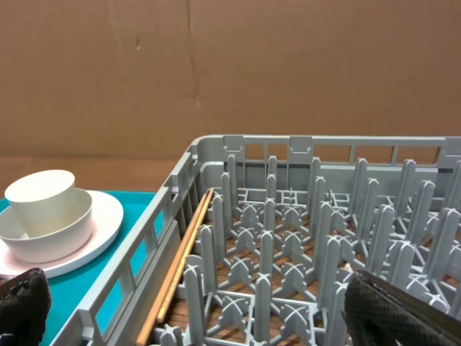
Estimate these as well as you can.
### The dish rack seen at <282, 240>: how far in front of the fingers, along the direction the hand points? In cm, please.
22.1 cm

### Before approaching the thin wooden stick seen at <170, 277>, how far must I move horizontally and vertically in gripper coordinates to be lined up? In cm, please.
2.7 cm left, 15.6 cm down

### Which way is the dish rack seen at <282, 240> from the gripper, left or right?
right

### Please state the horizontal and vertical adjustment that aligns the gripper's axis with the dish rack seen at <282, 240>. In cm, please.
9.8 cm right, 14.9 cm down

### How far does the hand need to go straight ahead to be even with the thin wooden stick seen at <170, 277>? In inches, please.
6.7 in

